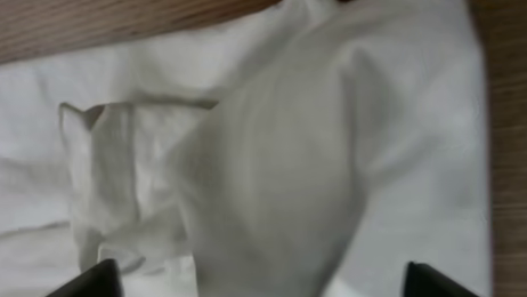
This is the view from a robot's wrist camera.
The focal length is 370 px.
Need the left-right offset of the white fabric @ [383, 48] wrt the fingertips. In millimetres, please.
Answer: Right by 41 millimeters
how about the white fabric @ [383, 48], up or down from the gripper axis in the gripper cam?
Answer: Up
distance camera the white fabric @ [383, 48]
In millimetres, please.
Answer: 133 millimeters
